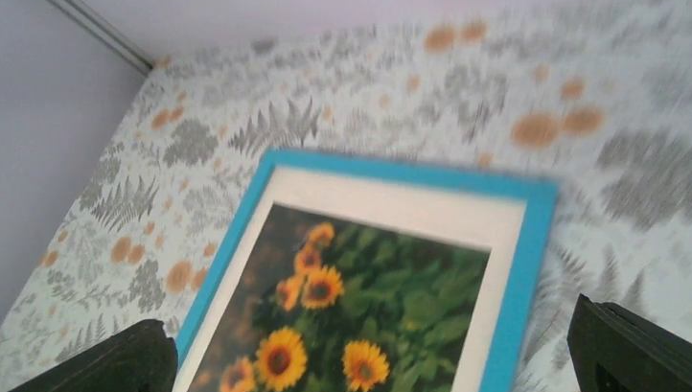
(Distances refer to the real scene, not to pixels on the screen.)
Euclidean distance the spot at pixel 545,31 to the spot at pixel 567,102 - 9.7 cm.
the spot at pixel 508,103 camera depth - 40.5 cm.
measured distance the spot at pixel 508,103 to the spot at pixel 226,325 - 37.0 cm.
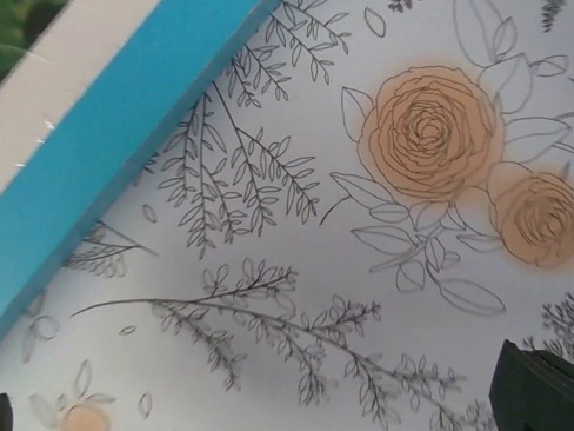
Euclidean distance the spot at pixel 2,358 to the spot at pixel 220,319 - 6.3 cm.
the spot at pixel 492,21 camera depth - 15.2 cm.
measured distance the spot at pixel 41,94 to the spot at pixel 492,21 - 12.8 cm.
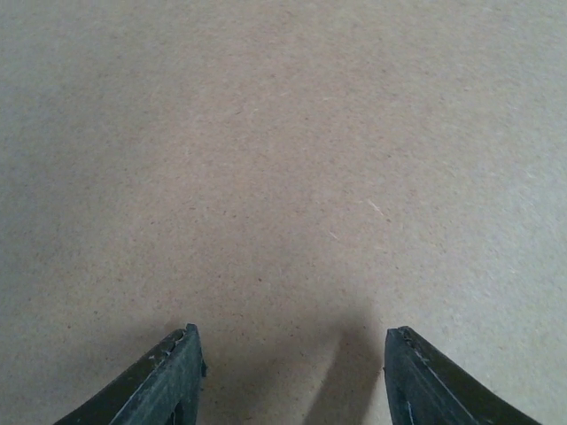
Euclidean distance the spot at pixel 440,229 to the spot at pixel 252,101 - 7.3 cm.
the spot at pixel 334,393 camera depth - 11.2 cm.
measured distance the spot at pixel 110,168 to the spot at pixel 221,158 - 3.4 cm.
